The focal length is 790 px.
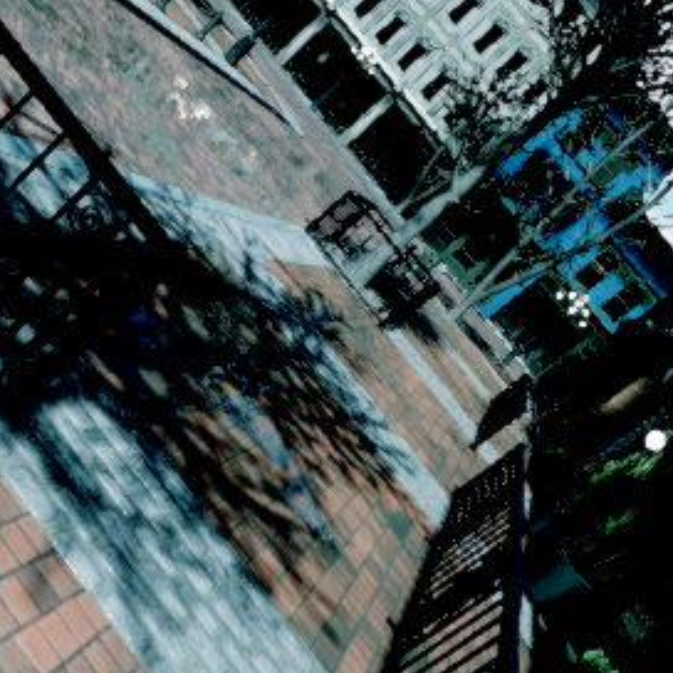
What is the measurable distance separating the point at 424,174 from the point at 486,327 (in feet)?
23.8

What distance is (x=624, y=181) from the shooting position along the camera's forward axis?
114ft

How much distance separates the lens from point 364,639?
500 centimetres

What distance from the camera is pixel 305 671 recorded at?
13.6 feet

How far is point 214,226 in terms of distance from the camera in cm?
875

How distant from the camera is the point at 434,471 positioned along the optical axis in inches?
373

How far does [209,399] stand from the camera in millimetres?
5573

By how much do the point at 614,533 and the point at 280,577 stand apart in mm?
5346

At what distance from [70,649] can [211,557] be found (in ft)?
4.08

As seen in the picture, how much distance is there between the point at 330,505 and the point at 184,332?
174 cm

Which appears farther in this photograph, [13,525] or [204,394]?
[204,394]

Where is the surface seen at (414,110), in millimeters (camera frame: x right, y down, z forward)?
(3565, -10268, 36837)

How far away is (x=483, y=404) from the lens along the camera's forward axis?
55.6 feet

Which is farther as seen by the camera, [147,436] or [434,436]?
[434,436]

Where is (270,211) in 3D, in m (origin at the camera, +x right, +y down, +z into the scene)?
(-1.05, -1.97, 12.78)

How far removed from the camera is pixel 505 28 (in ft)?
118

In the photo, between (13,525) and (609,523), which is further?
(609,523)

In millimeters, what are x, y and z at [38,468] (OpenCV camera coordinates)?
(-1334, 600, 3516)

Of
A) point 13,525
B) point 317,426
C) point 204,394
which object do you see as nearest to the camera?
point 13,525

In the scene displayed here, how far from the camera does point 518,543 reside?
5.32 meters

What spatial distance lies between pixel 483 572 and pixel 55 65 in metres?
6.80

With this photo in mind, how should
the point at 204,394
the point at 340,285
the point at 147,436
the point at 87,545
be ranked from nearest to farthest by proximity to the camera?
the point at 87,545
the point at 147,436
the point at 204,394
the point at 340,285

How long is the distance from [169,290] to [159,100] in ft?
20.2
